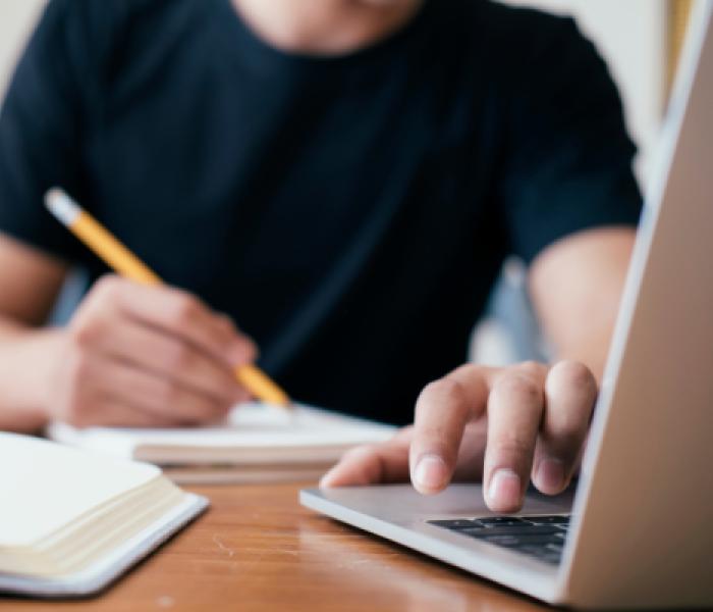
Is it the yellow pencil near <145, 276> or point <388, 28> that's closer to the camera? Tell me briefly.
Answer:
The yellow pencil near <145, 276> is nearer.
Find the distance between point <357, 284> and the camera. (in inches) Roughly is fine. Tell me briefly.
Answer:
Looks like 33 inches.
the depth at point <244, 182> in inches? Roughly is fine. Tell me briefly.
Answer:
It's 33 inches away.
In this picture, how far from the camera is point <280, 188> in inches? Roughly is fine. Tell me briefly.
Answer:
Close to 33 inches.
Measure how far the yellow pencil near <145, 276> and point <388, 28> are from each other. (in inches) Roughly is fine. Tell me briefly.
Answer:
Looks like 9 inches.
